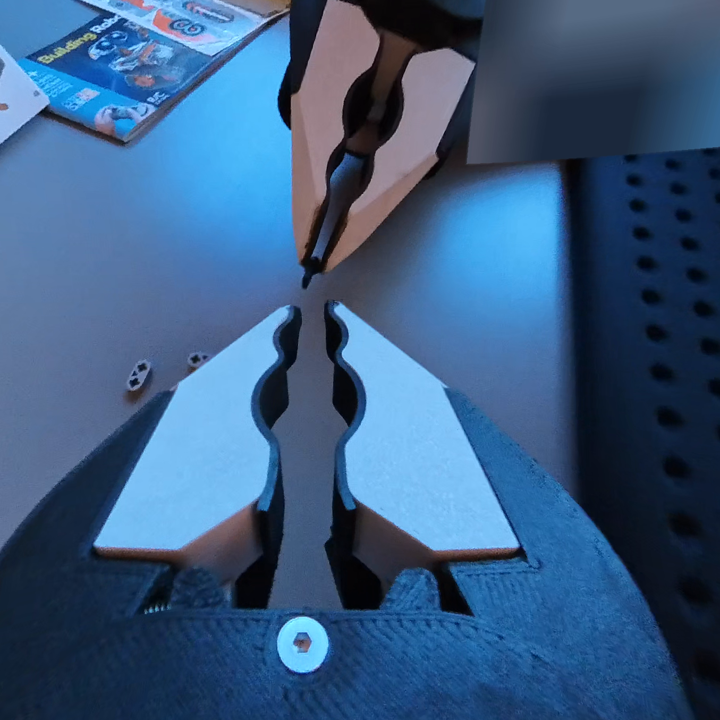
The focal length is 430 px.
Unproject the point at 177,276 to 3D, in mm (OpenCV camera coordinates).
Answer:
(-100, -45, 220)

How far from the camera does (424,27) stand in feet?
0.577

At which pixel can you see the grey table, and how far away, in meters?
(136, 251), 0.224 meters

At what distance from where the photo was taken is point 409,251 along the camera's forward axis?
24.7 cm

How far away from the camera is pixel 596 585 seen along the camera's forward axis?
64 millimetres

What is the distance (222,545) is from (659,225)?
0.274 m

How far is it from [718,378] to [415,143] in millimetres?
165

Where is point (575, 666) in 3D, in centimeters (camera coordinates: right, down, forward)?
(2.5, 3.7, 5.6)

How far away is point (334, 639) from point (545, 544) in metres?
0.036

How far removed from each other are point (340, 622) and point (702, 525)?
176mm

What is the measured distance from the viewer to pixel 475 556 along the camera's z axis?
0.067 meters

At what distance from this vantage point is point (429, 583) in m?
0.062

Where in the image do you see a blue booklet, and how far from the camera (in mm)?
(126,74), 292 mm

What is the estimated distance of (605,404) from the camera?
0.649ft

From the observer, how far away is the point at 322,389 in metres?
0.201

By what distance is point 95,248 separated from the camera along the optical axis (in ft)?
0.727

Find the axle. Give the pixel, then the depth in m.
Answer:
(309,277), 0.173 m
